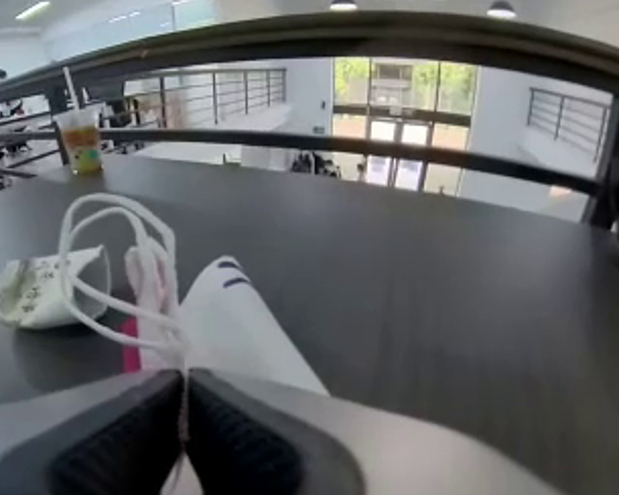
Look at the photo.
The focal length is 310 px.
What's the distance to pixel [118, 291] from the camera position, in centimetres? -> 22.5 centimetres.
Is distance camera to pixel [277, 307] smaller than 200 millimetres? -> No.
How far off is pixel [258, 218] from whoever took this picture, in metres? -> 0.366 metres.
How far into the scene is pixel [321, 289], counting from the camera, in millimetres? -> 262 millimetres.
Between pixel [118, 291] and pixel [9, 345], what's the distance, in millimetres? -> 101 millimetres.
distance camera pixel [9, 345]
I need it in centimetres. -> 14.0 centimetres.
